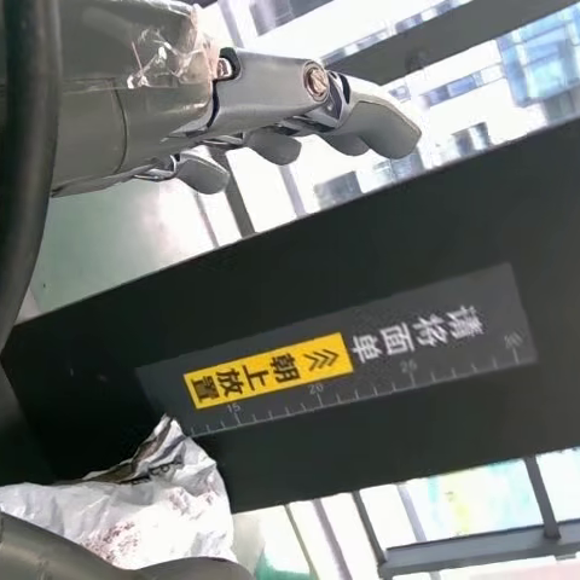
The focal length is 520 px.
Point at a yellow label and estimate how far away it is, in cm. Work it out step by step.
Position in the image: (312, 361)
Endpoints: (263, 353), (273, 390)
Size in pixels = sqrt((273 - 263)^2 + (390 - 353)^2) = 38 px
True size: about 2.1 cm
Distance from the camera = focal length * true size / size in pixels = 520 * 2.1 / 38 = 28.7 cm
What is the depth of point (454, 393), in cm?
24.8
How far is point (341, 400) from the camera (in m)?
0.264
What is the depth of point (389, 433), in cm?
26.2
